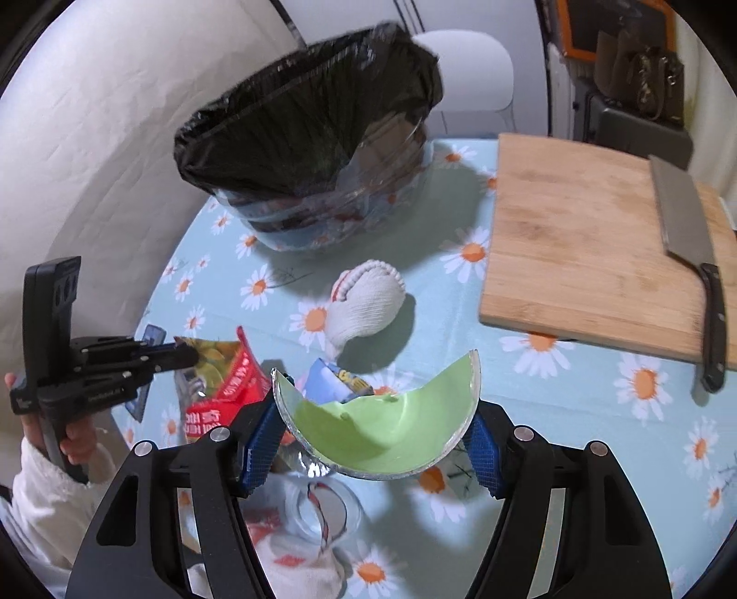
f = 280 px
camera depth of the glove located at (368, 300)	198 mm.
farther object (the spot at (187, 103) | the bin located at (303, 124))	The spot at (187, 103).
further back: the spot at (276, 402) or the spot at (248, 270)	The spot at (248, 270).
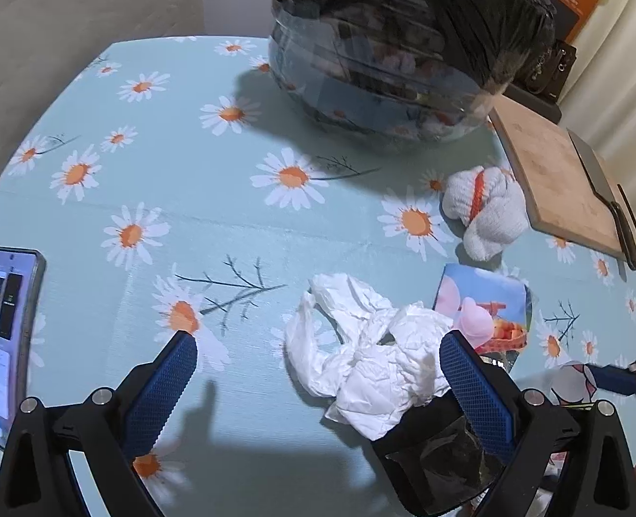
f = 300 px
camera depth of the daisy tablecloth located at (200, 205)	208 mm.
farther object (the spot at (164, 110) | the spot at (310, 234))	The spot at (164, 110).
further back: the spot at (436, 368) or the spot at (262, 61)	The spot at (262, 61).
